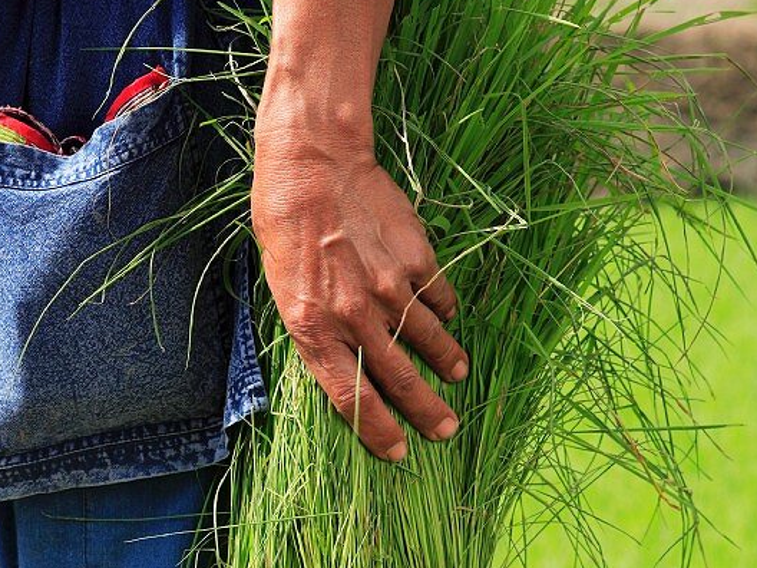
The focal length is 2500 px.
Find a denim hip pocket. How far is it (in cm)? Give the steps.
Pixel: (63, 309)
Edge pixels: (53, 482), (116, 116)
Span in the image = sqrt((116 - 53)^2 + (482 - 116)^2) = 371 px
True span ≈ 19.4 cm
Depth = focal length * true span / span in the image = 2500 * 19.4 / 371 = 130.7 cm
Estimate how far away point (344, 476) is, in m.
1.297
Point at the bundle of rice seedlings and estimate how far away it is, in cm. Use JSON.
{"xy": [423, 545], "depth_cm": 132.0}
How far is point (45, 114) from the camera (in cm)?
133.1
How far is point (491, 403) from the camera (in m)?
1.336
